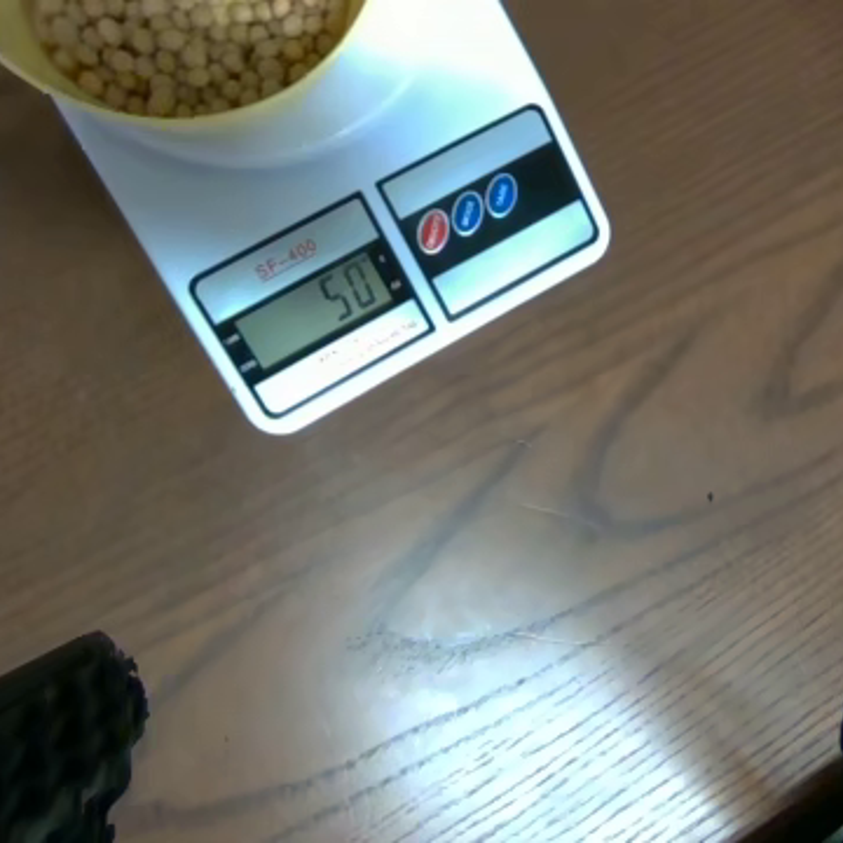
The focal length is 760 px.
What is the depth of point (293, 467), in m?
0.286
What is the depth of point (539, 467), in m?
0.304
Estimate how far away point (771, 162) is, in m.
0.321
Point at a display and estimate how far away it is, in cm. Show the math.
Pixel: (336, 300)
Edges: (248, 345), (379, 277)
Span in pixels = √((379 - 248)² + (345 - 277)²) = 148 px
Actual span ≈ 5.2 cm
Depth = focal length · actual span / span in pixels = 760 · 5.2 / 148 = 26.7 cm
